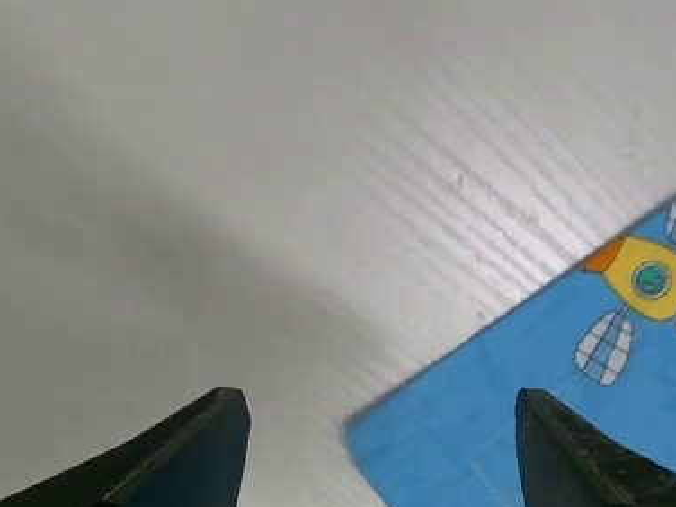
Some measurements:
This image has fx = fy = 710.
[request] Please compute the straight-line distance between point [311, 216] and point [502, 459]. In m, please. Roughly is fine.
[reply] 0.09
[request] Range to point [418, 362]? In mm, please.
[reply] 197
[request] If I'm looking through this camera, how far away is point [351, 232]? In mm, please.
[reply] 191
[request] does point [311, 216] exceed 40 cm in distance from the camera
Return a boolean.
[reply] False
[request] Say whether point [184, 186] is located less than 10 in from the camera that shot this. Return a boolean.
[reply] True
